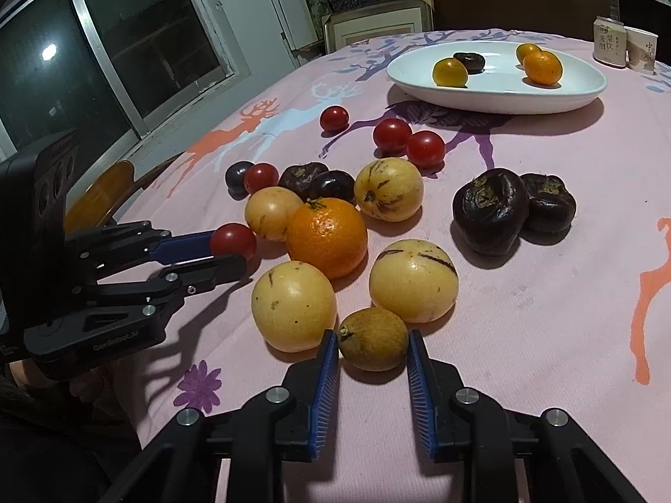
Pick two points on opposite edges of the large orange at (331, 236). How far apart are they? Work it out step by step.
True span ~ 4.4 cm
Edges: (291, 216), (365, 254)
Span in the image = sqrt((365 - 291)**2 + (254 - 216)**2) = 83 px
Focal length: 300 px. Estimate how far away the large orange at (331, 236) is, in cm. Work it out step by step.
Distance from the camera = focal length * true span / span in the image = 300 * 4.4 / 83 = 15.9 cm
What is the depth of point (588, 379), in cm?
9.6
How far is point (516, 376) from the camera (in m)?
0.108
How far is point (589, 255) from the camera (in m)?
0.133
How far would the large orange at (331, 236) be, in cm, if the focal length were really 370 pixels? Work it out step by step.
Distance from the camera = focal length * true span / span in the image = 370 * 4.4 / 83 = 19.6 cm
